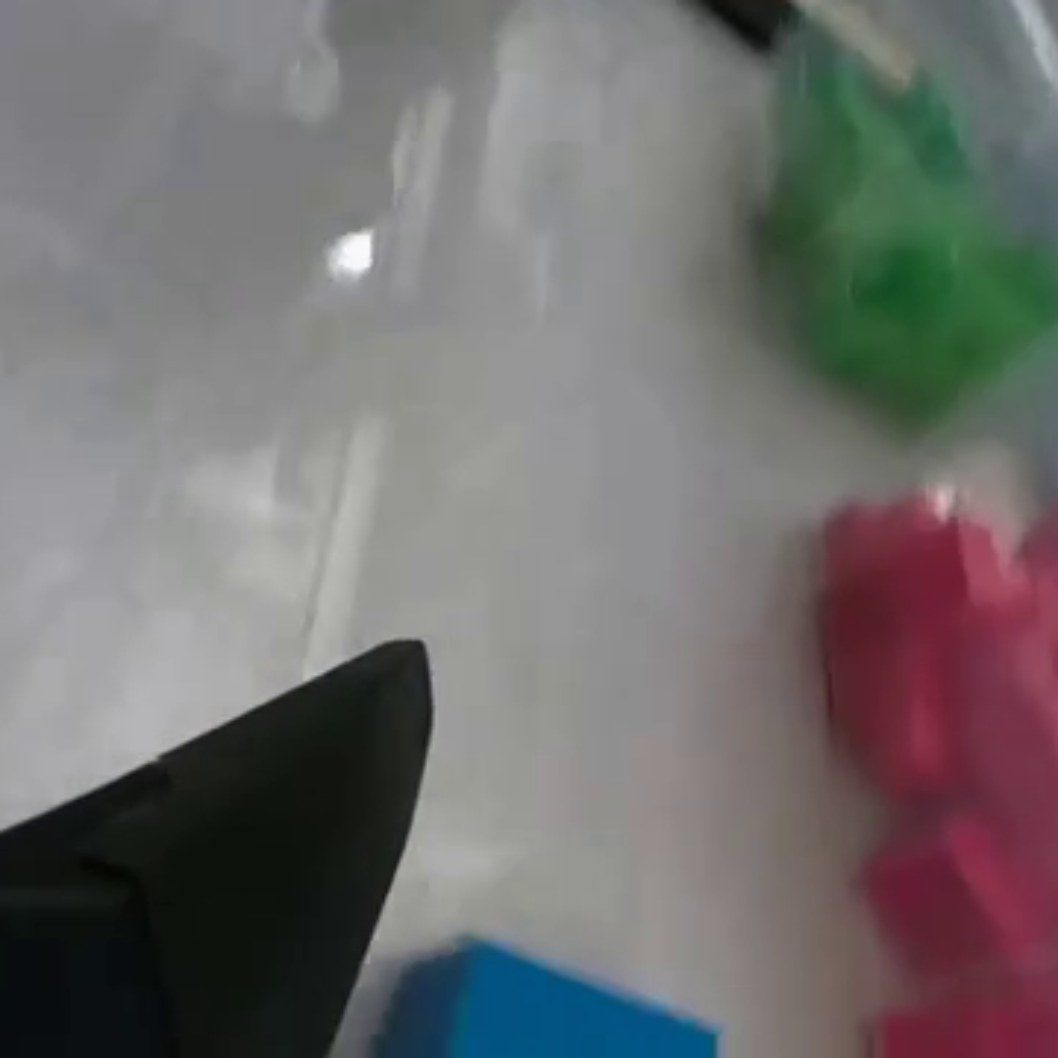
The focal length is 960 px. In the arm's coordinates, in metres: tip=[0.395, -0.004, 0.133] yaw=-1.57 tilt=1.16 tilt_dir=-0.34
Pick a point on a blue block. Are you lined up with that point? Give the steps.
Blue block: pixel (483, 1003)
Where the gripper would land if lowered straight down: (316, 951)
Gap right in the picture: about 0.022 m
Gap up in the picture: about -0.012 m
Picture right, in the arm's axes = (cos(yaw), sin(yaw)) = (cos(-1.57), sin(-1.57)) = (0.001, -1.000)
Picture up, in the arm's axes = (-sin(yaw), cos(yaw)) = (1.000, 0.001)
Move = gap right * picture right + gap up * picture up = 0.022 * (0.001, -1.000) + (-0.012) * (1.000, 0.001) = (-0.012, -0.022) m
New position = tip + move = (0.395, -0.004) + (-0.012, -0.022) = (0.383, -0.026) m
Distance to move = sqrt((-0.012)^2 + (-0.022)^2) = 0.025 m
Lined up (within 0.02 m)? 0.025 >= 0.02, so no
